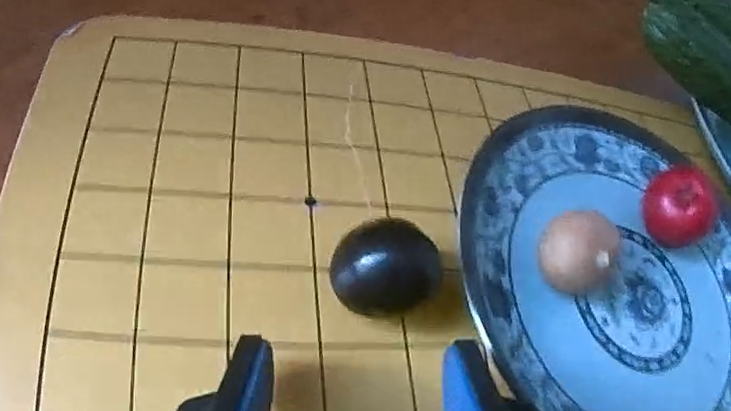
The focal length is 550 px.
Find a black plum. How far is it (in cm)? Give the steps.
Location: (387, 268)
Edges: (336, 297), (431, 239)
Size in pixels = √((431 − 336)² + (297 − 239)²) = 111 px
Real size ≈ 2.9 cm
Depth = focal length × real size / size in pixels = 550 × 2.9 / 111 = 14.4 cm
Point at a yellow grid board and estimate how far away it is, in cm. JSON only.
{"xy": [198, 227], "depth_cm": 14.8}
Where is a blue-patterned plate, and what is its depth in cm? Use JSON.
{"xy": [647, 380], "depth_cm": 15.1}
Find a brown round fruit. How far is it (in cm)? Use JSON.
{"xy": [580, 250], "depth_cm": 15.0}
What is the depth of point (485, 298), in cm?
14.6
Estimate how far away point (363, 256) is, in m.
0.137
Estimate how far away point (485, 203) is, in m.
0.163
